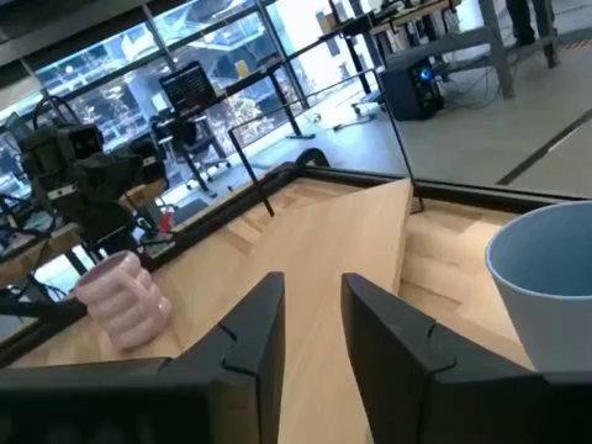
distance from pixel (239,52) to pixel (174,380) (cm): 467
pixel (174,380) camera range (cm): 4
estimated depth of pixel (396,20) (cm): 344
depth of pixel (263,40) (cm): 433
pixel (239,52) z distance from camera (cm): 429
pixel (249,363) distance from lens (cm): 6
